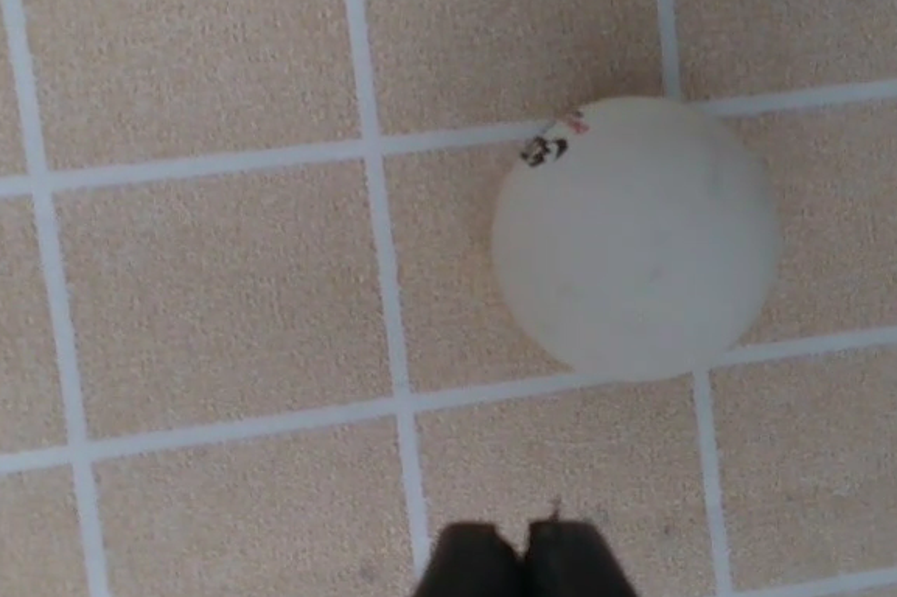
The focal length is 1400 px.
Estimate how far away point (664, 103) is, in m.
0.189
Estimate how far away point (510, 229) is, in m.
0.187
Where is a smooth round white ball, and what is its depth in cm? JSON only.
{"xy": [633, 224], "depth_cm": 17.8}
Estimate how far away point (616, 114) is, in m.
0.186
